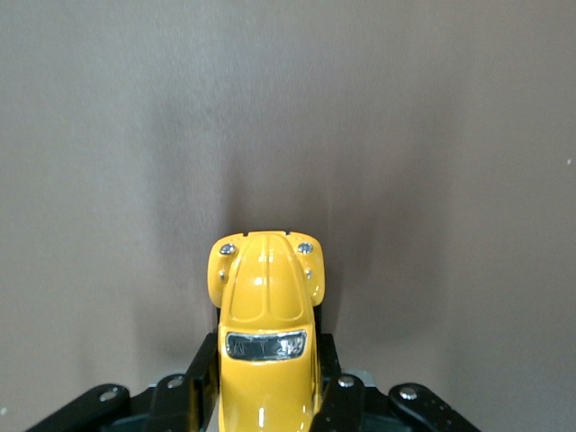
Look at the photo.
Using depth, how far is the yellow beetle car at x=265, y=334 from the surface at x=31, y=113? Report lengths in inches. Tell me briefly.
Around 4.9 inches.
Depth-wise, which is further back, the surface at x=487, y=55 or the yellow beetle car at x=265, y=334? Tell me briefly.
The surface at x=487, y=55 is deeper.
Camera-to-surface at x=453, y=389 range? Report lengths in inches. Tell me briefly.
Close to 6.8 inches.
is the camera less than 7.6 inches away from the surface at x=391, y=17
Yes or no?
yes
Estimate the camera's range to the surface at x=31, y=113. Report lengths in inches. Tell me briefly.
Estimated at 5.4 inches.
